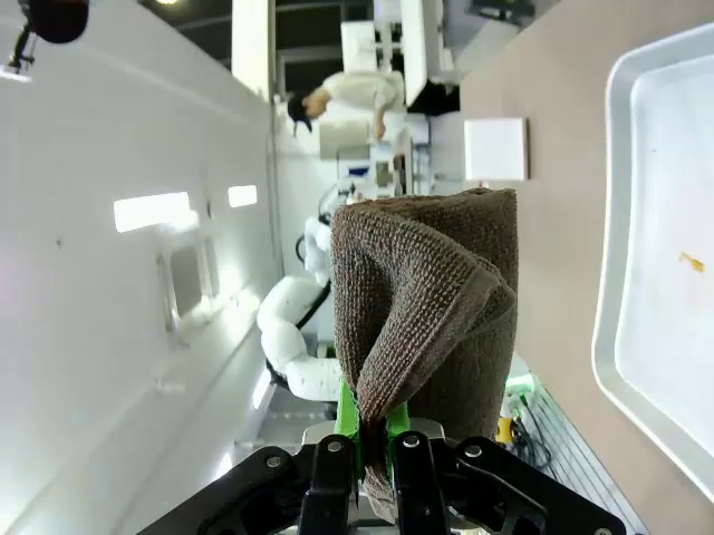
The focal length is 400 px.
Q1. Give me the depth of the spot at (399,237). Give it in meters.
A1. I'd say 0.114 m.

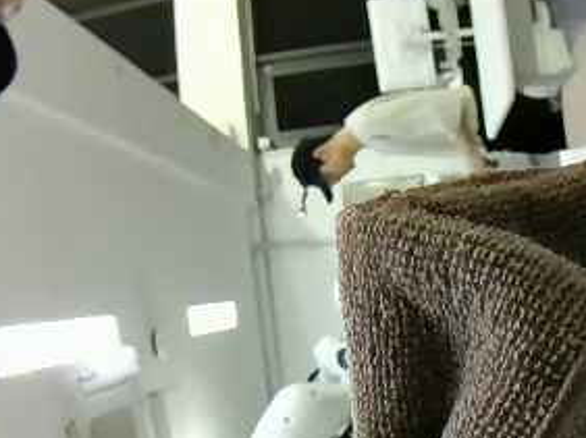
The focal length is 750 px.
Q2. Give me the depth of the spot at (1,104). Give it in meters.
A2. I'd say 2.855 m.

